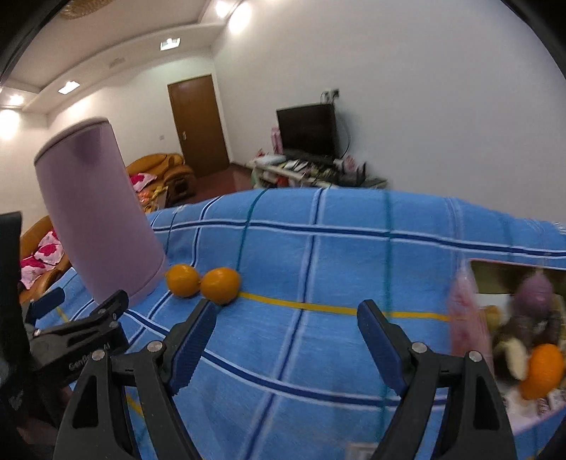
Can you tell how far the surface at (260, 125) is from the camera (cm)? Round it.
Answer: 251
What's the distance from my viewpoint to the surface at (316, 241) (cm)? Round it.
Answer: 22
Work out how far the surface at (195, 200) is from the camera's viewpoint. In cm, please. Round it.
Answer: 292
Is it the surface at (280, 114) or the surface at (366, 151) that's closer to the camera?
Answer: surface at (366, 151)
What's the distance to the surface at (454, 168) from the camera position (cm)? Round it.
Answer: 86
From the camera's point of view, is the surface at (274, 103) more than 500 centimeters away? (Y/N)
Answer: N
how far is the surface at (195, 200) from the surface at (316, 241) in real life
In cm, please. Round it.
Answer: 308
